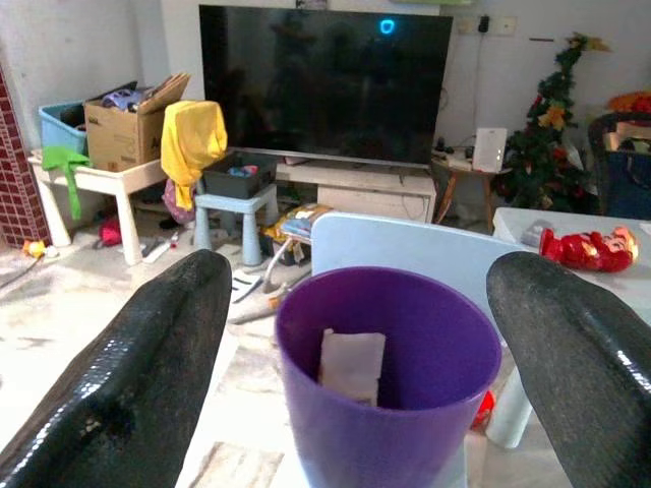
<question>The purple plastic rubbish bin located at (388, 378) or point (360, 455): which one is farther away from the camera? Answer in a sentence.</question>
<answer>Between the purple plastic rubbish bin located at (388, 378) and point (360, 455), the object deeper in the scene is the purple plastic rubbish bin located at (388, 378).</answer>
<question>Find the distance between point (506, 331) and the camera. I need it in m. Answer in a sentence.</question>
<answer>Point (506, 331) appears at a camera distance of 0.099 metres.</answer>
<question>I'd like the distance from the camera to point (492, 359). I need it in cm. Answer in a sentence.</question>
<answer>Along the camera's viewing axis, point (492, 359) is 49.7 centimetres out.</answer>
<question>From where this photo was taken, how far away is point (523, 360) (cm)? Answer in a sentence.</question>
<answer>From where the picture was taken, point (523, 360) is about 8.9 centimetres away.</answer>
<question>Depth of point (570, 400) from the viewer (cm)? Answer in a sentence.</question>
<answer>The camera sees point (570, 400) at a depth of 7.1 centimetres.</answer>
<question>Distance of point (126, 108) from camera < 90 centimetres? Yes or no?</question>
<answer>no</answer>
